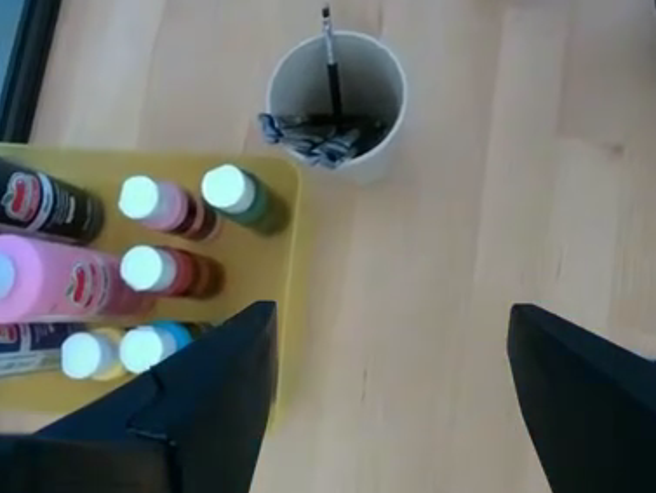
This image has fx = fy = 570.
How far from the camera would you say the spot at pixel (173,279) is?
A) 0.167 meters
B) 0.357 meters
B

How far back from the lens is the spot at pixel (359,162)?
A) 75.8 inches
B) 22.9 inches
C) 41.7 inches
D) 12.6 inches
D

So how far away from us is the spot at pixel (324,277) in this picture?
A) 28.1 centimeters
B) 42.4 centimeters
B

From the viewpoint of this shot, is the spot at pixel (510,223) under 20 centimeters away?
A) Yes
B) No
B

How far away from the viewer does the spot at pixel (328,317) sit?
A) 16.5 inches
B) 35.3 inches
A

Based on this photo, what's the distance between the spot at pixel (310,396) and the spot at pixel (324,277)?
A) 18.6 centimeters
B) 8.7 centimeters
B

